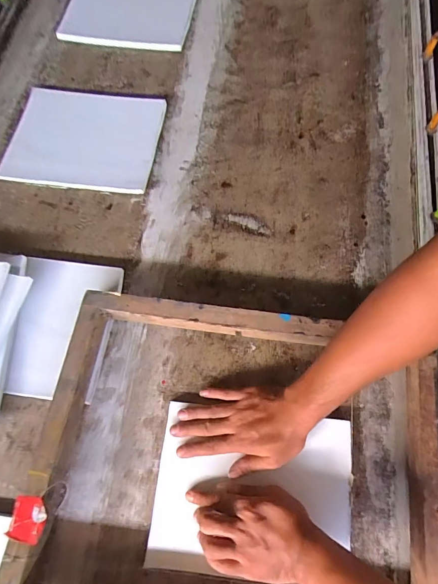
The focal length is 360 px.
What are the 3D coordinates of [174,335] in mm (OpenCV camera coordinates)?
(-68, 70, 551)

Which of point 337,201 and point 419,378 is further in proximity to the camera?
point 337,201

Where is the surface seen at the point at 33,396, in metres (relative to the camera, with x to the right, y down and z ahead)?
(-0.264, 0.153, 0.513)

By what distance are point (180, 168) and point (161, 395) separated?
40.2 centimetres

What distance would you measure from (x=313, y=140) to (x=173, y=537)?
0.685 meters

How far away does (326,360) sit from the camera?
1.354 feet

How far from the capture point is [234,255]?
1.972 feet

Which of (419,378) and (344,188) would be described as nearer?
(419,378)

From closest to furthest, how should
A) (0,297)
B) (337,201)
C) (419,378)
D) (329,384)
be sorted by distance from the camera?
(329,384)
(419,378)
(0,297)
(337,201)

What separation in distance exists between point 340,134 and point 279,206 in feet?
0.638

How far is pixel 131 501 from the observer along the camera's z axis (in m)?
0.454

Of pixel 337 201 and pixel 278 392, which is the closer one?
pixel 278 392

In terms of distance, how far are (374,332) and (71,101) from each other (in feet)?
2.222

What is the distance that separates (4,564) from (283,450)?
1.126 feet

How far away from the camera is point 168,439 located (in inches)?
18.81

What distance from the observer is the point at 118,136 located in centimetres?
68.1

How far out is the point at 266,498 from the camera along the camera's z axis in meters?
0.409

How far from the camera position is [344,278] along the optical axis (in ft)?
1.902

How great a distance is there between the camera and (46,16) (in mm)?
832

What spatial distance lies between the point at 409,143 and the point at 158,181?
45.8 cm

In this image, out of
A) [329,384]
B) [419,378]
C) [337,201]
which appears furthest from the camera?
[337,201]

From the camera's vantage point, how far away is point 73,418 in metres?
0.465

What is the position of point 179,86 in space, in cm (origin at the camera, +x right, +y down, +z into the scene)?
(-7.5, -39.3, 75.3)
